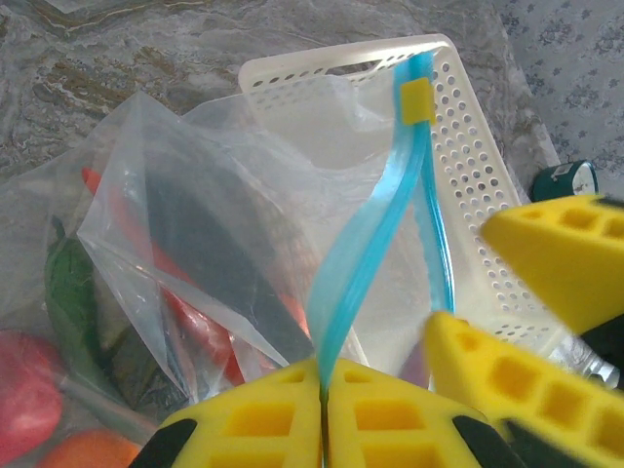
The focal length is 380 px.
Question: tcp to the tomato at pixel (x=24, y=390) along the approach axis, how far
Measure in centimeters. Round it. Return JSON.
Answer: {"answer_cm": 9}

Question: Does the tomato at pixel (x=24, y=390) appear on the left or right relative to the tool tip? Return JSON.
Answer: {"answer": "left"}

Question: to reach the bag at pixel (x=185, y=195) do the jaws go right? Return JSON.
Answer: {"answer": false}

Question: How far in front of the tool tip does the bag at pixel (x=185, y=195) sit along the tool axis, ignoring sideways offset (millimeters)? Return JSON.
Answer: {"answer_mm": 211}

